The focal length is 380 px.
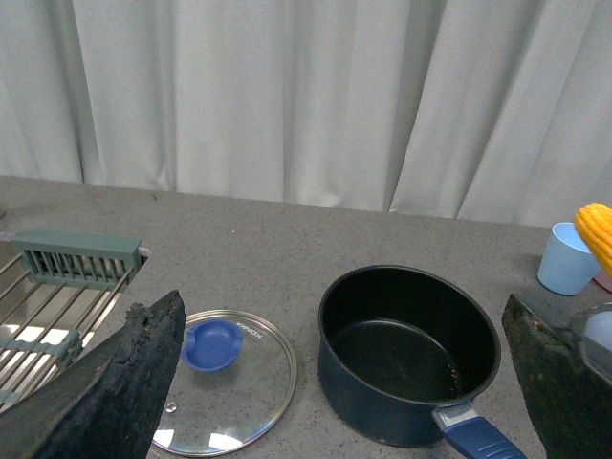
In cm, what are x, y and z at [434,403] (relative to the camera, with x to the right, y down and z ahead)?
(10.0, 13.0, 29.5)

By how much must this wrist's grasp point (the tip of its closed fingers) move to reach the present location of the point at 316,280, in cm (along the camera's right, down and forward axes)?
(0.6, 4.4, 43.3)

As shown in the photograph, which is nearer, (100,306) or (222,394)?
(222,394)

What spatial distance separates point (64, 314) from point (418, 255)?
536 millimetres

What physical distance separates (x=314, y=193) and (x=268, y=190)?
0.084 meters

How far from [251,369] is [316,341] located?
82 mm

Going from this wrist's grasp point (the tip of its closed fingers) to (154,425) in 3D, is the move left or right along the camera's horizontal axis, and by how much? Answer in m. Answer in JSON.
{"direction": "left", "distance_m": 0.044}

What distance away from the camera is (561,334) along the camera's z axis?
80mm

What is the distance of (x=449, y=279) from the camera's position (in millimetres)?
559

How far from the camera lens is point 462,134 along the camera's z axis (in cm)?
62.1

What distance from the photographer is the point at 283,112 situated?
24.51 inches

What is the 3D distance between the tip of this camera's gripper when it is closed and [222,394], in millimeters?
322

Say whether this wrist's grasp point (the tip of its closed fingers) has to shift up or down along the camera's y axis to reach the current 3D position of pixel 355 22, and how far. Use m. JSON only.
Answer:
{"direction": "up", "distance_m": 0.319}

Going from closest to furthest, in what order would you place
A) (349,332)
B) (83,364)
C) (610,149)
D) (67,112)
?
(83,364) → (349,332) → (610,149) → (67,112)

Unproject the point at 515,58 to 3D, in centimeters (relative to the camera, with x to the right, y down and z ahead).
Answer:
(30.9, -26.0, 55.6)

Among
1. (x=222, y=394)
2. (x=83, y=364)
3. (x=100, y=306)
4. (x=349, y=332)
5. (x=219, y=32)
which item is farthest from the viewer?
(x=219, y=32)

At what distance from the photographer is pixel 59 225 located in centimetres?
61.8

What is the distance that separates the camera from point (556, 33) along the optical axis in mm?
513

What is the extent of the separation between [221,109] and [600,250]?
0.538 meters

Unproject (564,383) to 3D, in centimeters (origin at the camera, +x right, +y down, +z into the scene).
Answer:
(5.3, 3.0, 7.7)

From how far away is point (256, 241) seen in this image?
0.603 m

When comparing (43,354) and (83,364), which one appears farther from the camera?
(43,354)

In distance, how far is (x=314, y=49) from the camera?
1.873ft

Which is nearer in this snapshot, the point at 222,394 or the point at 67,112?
the point at 222,394

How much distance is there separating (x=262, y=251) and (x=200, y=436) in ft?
0.957

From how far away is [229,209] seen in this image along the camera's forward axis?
0.677m

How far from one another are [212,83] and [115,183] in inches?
11.24
